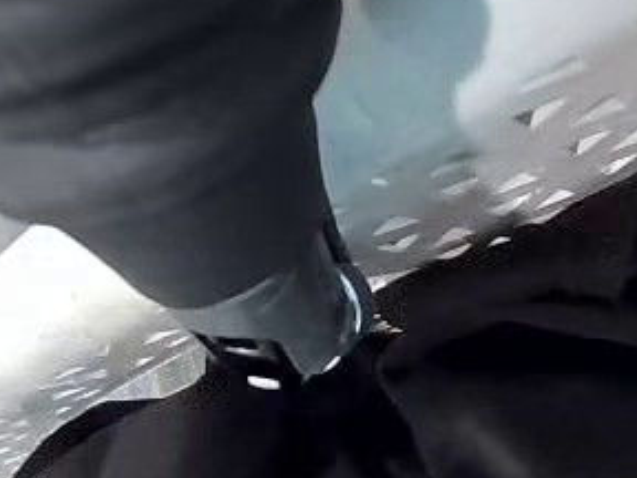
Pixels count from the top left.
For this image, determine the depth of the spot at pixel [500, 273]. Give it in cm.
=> Approximately 11 cm.
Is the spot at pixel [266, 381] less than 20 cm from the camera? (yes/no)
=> Yes.
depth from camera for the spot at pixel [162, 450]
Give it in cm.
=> Approximately 11 cm.
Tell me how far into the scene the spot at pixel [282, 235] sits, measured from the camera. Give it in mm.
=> Approximately 69 mm.
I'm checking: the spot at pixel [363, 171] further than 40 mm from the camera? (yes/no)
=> Yes.
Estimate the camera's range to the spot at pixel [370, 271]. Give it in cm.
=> Approximately 11 cm.
